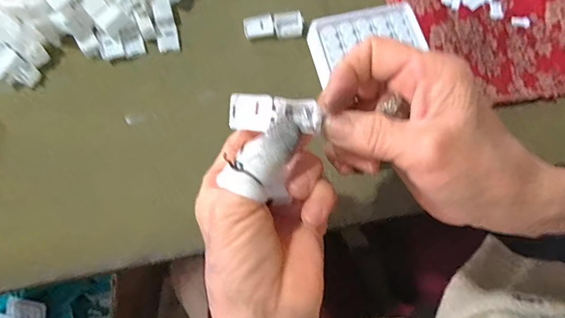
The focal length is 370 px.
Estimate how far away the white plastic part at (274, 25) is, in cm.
36.4
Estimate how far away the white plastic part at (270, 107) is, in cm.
21.4
